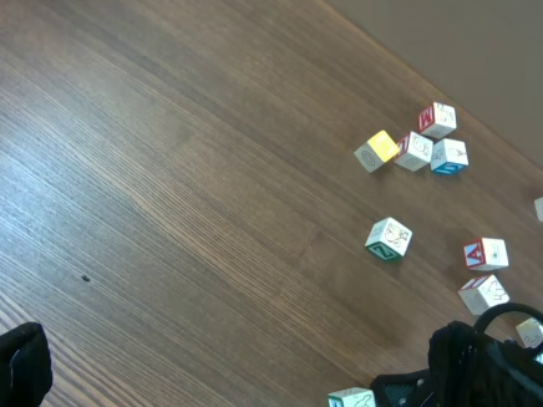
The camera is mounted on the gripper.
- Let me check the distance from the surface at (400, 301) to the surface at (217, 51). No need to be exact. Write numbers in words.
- three hundred thirty-nine millimetres
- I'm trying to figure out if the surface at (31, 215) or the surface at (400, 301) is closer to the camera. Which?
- the surface at (31, 215)
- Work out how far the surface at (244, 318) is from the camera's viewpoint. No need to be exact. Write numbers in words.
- three hundred sixty-six millimetres
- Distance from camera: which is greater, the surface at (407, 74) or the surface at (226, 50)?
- the surface at (407, 74)
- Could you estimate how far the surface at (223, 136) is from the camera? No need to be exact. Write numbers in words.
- four hundred twenty-two millimetres
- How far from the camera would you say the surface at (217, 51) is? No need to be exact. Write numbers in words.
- four hundred fifty-eight millimetres
